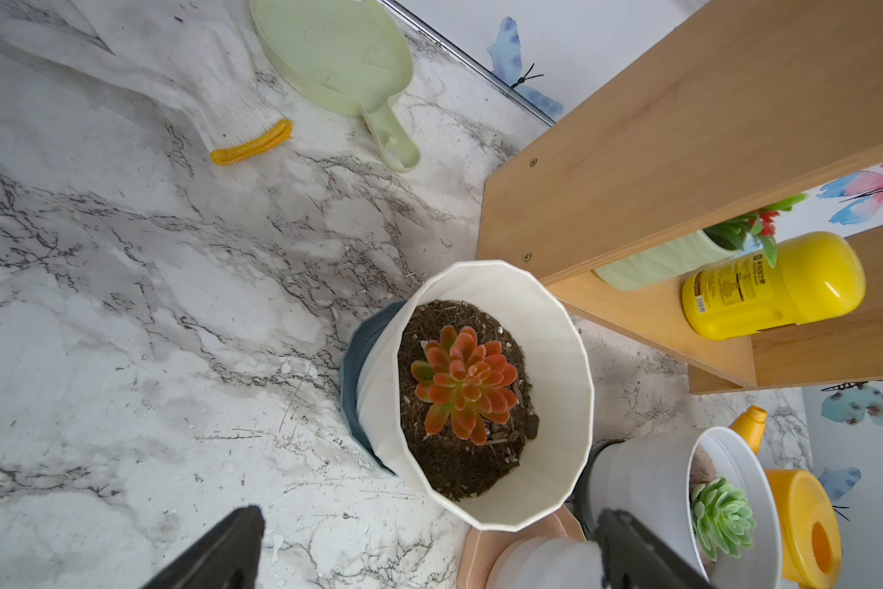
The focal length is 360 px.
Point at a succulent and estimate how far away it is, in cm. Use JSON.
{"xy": [464, 377], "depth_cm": 20.8}
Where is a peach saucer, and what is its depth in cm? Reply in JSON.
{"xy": [486, 545], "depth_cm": 30.1}
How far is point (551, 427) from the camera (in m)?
0.245
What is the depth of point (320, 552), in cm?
25.0
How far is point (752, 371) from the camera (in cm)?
43.7
